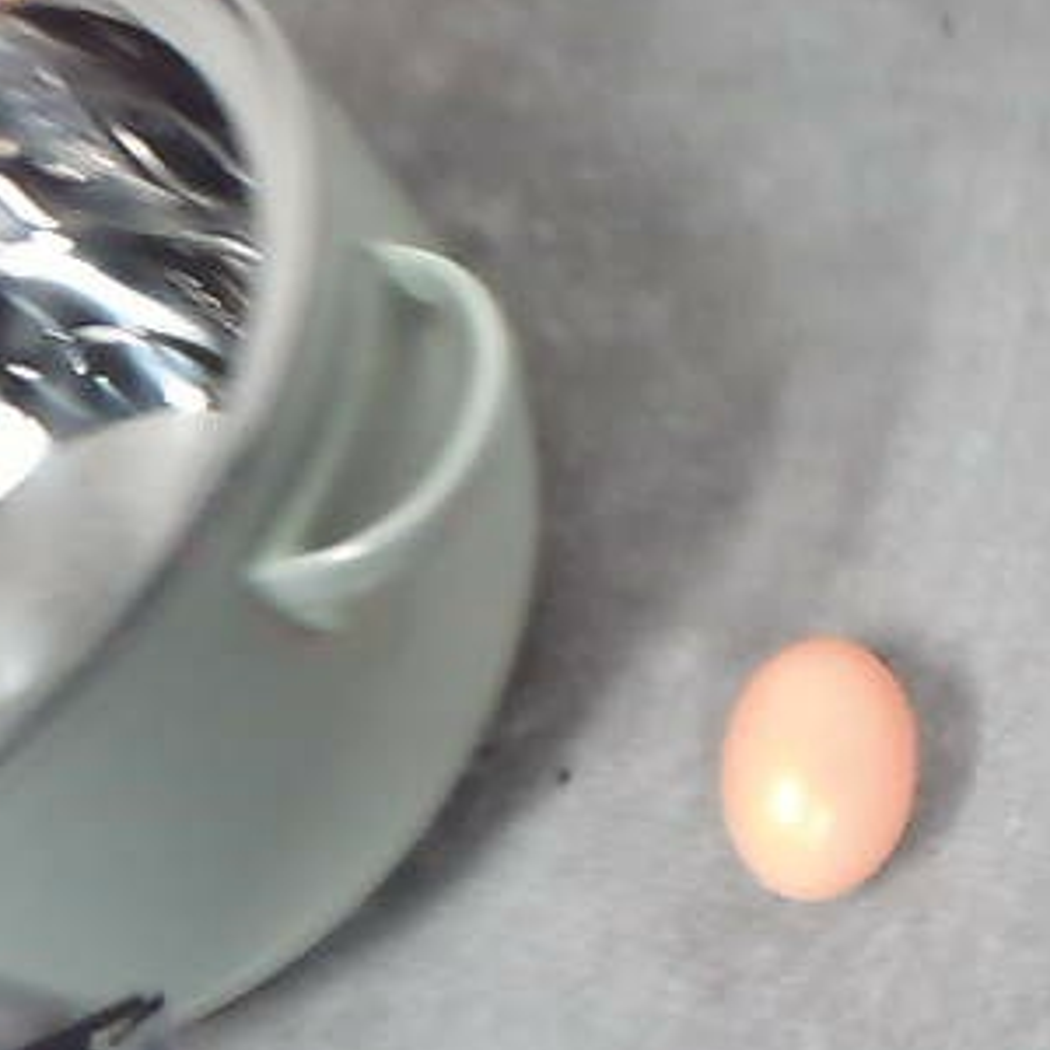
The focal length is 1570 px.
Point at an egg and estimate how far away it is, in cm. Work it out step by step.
Position in the image: (824, 771)
Endpoints: (820, 638), (820, 901)
Size in the image = 901 - 638 = 263 px
Actual size ≈ 5.7 cm
Depth = focal length * actual size / size in the image = 1570 * 5.7 / 263 = 34.0 cm
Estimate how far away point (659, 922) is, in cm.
36.3
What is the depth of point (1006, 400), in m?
0.39
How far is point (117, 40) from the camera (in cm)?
32.5
